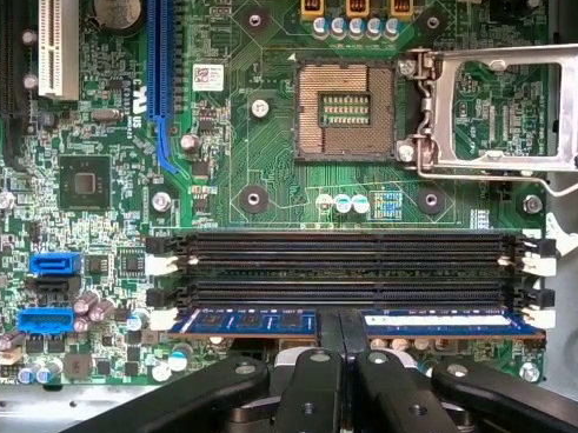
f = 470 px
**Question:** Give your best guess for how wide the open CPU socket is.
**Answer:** 4.1cm

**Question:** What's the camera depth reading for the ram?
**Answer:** 18.3cm

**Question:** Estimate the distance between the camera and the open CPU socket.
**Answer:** 19.6cm

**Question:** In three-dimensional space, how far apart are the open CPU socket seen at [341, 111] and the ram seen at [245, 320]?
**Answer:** 9.4cm

